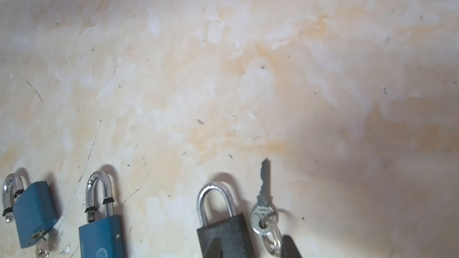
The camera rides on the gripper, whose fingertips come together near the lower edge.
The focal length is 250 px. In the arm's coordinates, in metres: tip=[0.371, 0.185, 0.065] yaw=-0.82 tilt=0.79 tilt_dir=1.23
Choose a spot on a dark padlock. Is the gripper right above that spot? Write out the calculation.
Dark padlock: pixel (228, 238)
Spot straight below the gripper: (284, 225)
Error right in the picture: about -0.031 m
Error up in the picture: about -0.007 m
Picture right, in the arm's axes = (cos(yaw), sin(yaw)) = (cos(-0.82), sin(-0.82)) = (0.682, -0.731)
Picture up, in the arm's axes = (-sin(yaw), cos(yaw)) = (0.731, 0.682)
Move = error right * picture right + error up * picture up = -0.031 * (0.682, -0.731) + (-0.007) * (0.731, 0.682) = (-0.026, 0.018) m
Target = tip + move = (0.371, 0.185) + (-0.026, 0.018) = (0.345, 0.203) m
Distance to move = sqrt((-0.026)^2 + 0.018^2) = 0.032 m
Lined up (within 0.02 m)? 0.032 >= 0.02, so no
